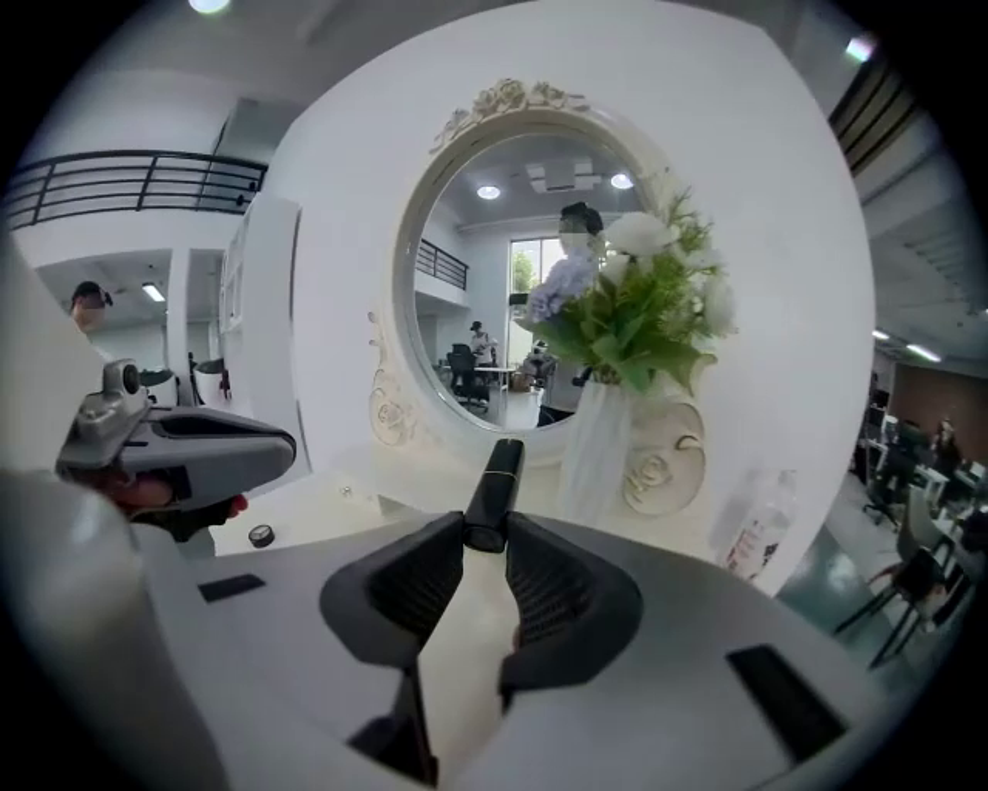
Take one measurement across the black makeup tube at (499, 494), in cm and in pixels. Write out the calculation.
Real size ≈ 2.0 cm
Edges: (476, 489), (515, 499)
Size in pixels = √((515 − 476)² + (499 − 489)²) = 40 px
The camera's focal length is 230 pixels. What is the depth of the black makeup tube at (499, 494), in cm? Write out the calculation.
Distance from the camera = focal length × real size / size in pixels = 230 × 2.0 / 40 = 11.5 cm
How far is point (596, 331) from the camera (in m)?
0.212
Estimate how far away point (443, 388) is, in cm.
46.9
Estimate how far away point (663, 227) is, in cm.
11.9
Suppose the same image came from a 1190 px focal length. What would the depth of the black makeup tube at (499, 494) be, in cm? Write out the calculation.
Distance from the camera = focal length × real size / size in pixels = 1190 × 2.0 / 40 = 59.5 cm
